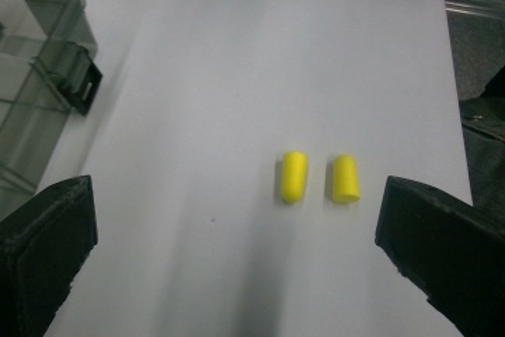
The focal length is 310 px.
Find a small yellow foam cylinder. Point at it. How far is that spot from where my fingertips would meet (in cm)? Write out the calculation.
Where the fingertips would meet: at (235, 188), depth ≈ 11.4 cm
Small yellow foam cylinder: at (295, 167), depth ≈ 15.1 cm
Ahead = object depth - fingertip depth = 15.1 - 11.4 = 3.7 cm
Right of the fingertips ≈ 3.3 cm
Down from the fingertips ≈ -0.8 cm
Distance = √(ahead² + right² + down²) = √(3.7² + 3.3² + (-0.8)²) = 5.0 cm
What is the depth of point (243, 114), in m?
0.17
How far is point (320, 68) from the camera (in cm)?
18.9
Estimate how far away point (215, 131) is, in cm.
17.1
